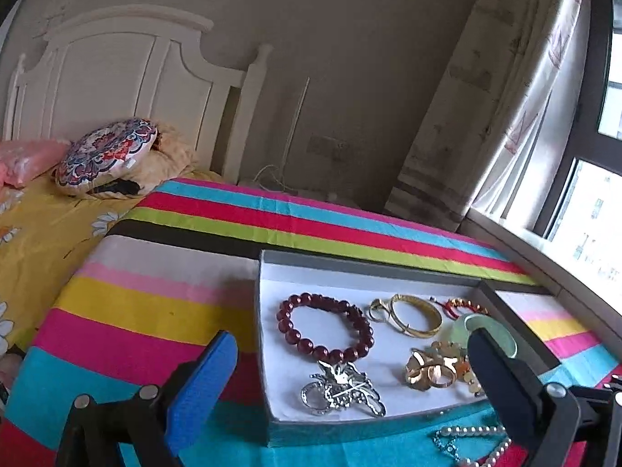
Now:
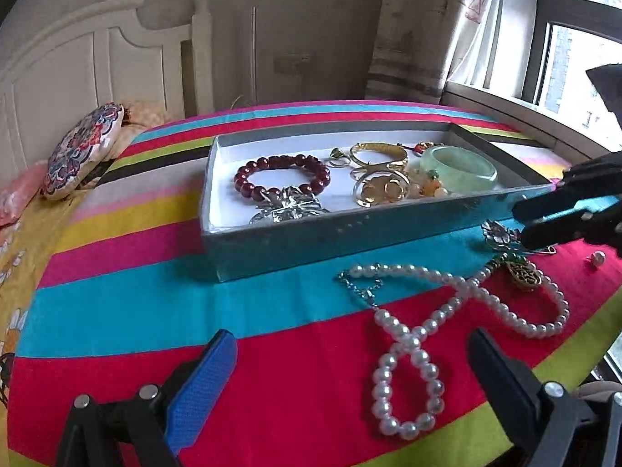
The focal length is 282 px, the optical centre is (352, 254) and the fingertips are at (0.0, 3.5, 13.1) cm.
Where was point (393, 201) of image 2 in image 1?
[431, 385]
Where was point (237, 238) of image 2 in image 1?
[305, 425]
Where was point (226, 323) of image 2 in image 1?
out of view
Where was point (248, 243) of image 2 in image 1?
[309, 430]
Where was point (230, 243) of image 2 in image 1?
[292, 428]
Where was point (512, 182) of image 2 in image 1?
[530, 360]
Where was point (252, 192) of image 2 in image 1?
[299, 342]
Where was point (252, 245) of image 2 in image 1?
[312, 431]
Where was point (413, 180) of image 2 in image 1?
[446, 353]
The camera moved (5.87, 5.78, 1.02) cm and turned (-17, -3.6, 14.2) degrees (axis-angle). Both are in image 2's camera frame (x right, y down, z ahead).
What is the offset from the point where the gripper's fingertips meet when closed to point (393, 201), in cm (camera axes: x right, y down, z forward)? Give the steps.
In image 1: (431, 385)
Lens distortion: too large to triangulate
Depth by eye: about 20.4 cm
Right of the camera = (x - centre x) * depth / focal length = (393 - 352) * 20.4 / 282 = 3.0 cm
Down from the camera = (y - centre y) * depth / focal length = (201 - 254) * 20.4 / 282 = -3.8 cm
From the fingertips = (right, down, depth) - fingertips = (3.0, -3.8, 20.4) - (0.0, 3.5, 13.1) = (3.0, -7.3, 7.3) cm
Is that point where the fingertips would close? no
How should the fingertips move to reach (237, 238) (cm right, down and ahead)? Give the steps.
In image 1: (305, 425)
Lens distortion: large, but it has little effect on this depth
Without the rotation = (305, 425) rotated by (17, 3.6, -14.2) degrees = (356, 329)
Shift in x = 356 - 237 = 119 px
Pixels from centre = 356 - 352 = 4 px
Depth = (focal length * move right - pixels from centre * move ahead) / shift = (282 * 5.87 - 4 * 1.02) / 119 = (1655.34 - 4.08) / 119 = 1651.26 / 119 = 13.9 cm
Right of the camera: about -6.0 cm
Down from the camera: about -0.8 cm
From the fingertips = (right, down, depth) - fingertips = (-6.0, -0.8, 13.9) - (0.0, 3.5, 13.1) = (-6.0, -4.3, 0.8) cm
Is that point where the fingertips would close? no
